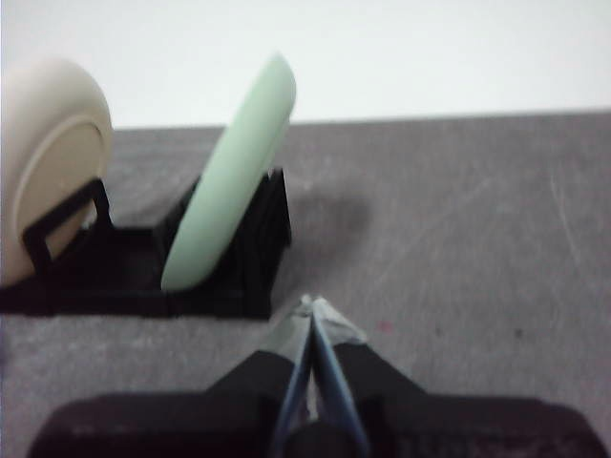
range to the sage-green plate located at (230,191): 24.5 cm
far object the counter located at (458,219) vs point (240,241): The counter located at (458,219)
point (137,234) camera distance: 42.9 cm
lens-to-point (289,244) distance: 41.7 cm
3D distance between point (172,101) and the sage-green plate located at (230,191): 63.0 cm
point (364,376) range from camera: 8.6 cm
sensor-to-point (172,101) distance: 79.9 cm
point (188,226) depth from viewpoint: 24.1 cm
